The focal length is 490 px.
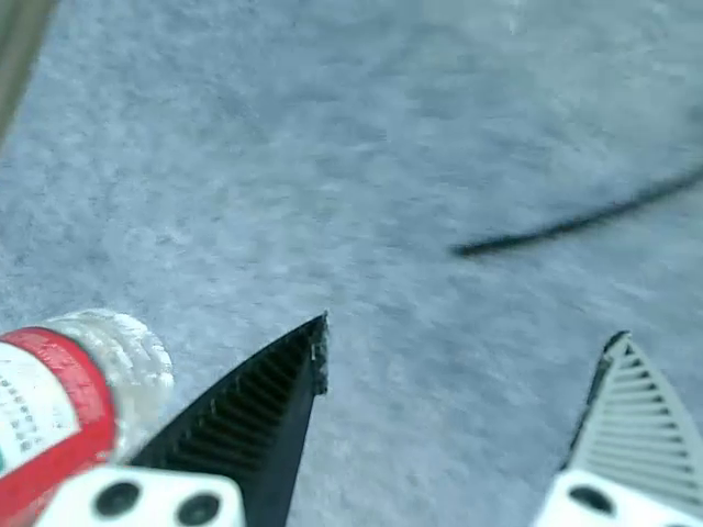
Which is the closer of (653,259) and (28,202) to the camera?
(653,259)

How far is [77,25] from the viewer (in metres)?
0.217

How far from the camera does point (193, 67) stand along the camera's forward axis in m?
0.204

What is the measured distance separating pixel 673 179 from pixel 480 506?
13.2 cm

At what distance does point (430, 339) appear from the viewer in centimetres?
18.8

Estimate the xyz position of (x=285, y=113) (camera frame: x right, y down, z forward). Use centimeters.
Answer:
(-2.6, -6.0, 19.6)

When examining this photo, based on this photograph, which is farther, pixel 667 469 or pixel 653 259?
pixel 653 259

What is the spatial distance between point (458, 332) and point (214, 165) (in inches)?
4.72

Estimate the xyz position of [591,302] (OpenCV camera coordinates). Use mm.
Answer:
(81, 12, 168)

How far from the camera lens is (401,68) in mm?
180

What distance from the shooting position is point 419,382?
19.2 cm

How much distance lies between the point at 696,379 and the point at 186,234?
0.651 feet

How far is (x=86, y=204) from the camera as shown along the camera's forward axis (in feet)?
0.748

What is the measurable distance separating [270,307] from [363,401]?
5.4 cm

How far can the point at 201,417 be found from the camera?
9.2cm

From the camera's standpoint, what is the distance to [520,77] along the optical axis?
0.548ft

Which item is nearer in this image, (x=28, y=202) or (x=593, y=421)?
(x=593, y=421)
